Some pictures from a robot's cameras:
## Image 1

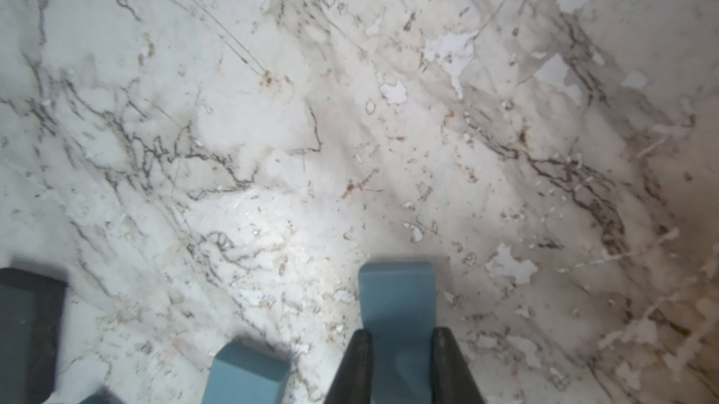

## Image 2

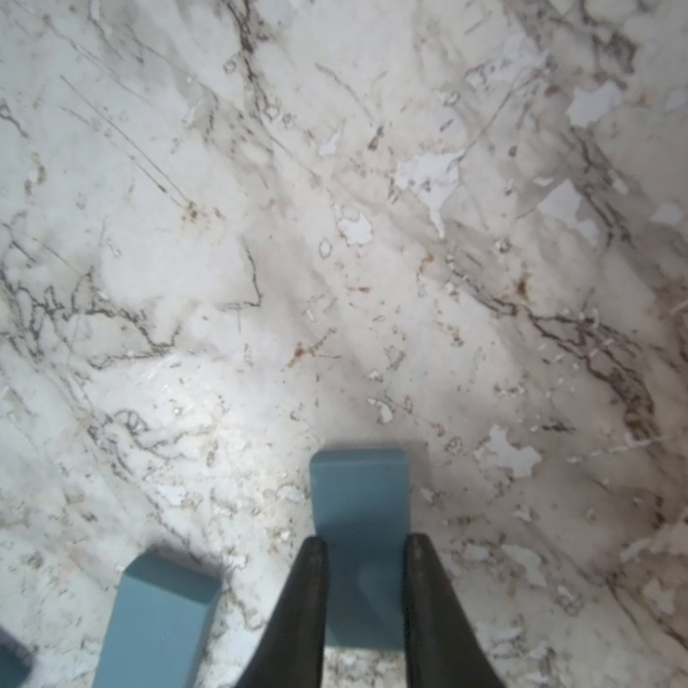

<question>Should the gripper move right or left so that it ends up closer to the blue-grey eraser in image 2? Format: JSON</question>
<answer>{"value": "left"}</answer>
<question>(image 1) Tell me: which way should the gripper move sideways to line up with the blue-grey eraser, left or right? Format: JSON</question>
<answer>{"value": "left"}</answer>
